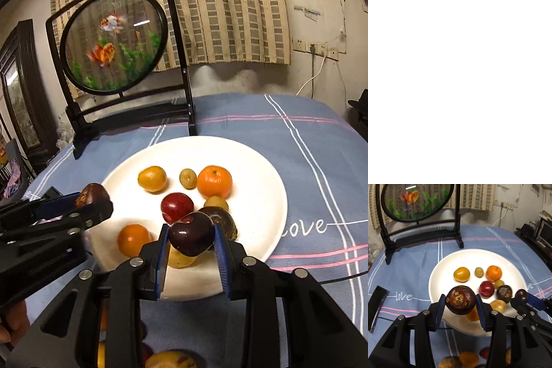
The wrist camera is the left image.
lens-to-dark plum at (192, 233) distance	0.102 meters.
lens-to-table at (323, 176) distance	0.203 meters.
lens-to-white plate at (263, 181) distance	0.210 meters.
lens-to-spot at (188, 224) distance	0.106 meters.
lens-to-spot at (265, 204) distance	0.191 meters.
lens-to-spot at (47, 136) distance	1.118 meters.
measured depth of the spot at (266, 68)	0.745 meters.
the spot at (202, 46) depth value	0.711 meters.
